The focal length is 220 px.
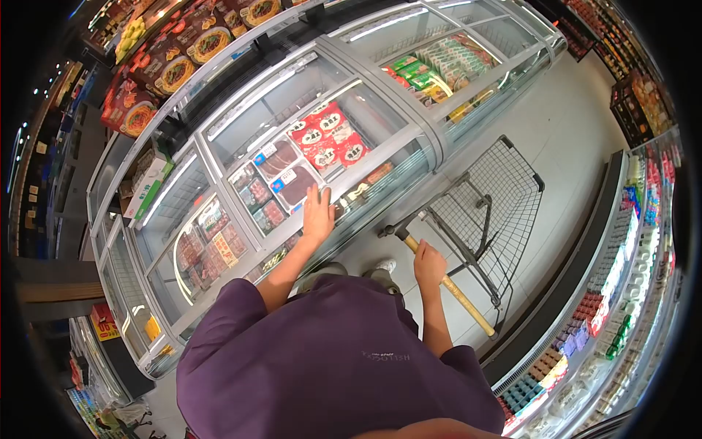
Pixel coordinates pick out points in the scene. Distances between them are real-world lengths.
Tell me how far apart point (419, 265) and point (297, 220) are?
16.33 inches

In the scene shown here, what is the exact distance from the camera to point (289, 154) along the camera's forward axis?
1.025 m

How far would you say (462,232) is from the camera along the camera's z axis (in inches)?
43.15

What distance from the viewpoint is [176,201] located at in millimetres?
923

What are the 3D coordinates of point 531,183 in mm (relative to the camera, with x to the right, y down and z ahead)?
(970, -171, 898)

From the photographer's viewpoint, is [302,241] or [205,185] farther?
[205,185]

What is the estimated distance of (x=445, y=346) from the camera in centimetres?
43.8

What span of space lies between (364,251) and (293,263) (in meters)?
1.034

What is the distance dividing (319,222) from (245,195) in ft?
2.012

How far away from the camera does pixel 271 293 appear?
43.5cm

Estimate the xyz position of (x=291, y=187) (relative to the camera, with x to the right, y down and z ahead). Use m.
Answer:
(-0.267, -0.128, 0.997)

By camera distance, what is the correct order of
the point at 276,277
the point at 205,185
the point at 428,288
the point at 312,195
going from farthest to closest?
the point at 205,185
the point at 312,195
the point at 428,288
the point at 276,277

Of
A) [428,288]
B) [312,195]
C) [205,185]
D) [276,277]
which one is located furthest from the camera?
[205,185]

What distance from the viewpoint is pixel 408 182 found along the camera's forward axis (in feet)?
2.939

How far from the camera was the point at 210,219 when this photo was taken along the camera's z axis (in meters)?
1.031

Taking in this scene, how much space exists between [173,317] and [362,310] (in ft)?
3.235

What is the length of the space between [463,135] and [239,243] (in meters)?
1.133

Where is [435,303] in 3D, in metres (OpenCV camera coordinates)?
(0.218, 0.226, 0.513)

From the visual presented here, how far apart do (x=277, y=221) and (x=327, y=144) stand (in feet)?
1.454

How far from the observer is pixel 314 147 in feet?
3.541

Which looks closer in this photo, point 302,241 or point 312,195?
point 302,241

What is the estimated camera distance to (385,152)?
733 mm
